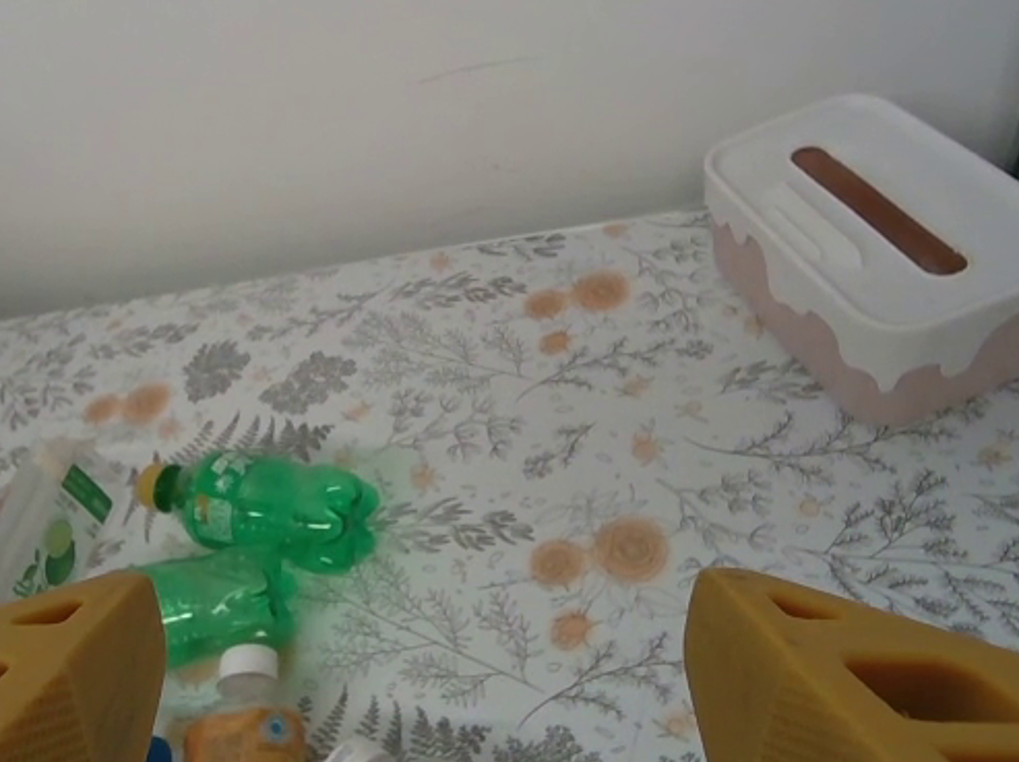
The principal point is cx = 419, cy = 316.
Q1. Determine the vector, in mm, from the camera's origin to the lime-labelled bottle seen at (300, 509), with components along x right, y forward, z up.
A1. [-67, 460, -109]

